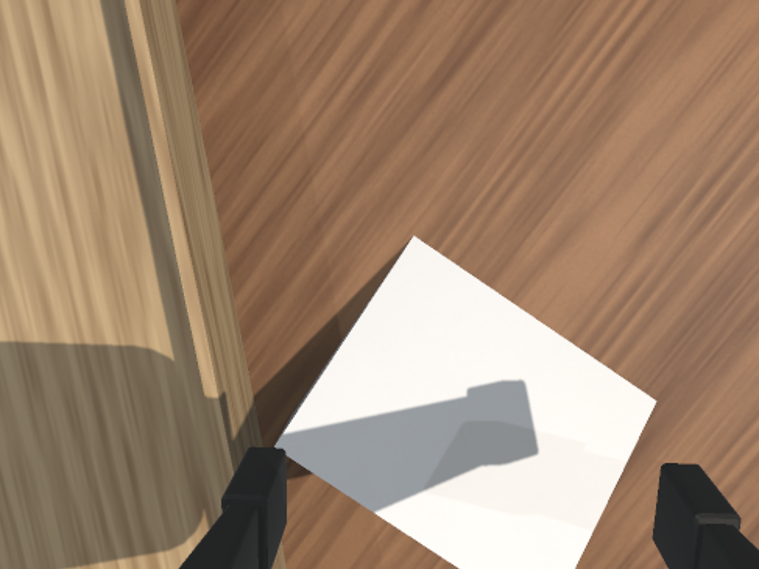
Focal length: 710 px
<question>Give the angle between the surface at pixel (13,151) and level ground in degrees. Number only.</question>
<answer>0</answer>
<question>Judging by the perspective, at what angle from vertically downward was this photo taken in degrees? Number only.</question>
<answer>8</answer>
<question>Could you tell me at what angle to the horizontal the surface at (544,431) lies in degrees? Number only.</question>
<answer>23</answer>
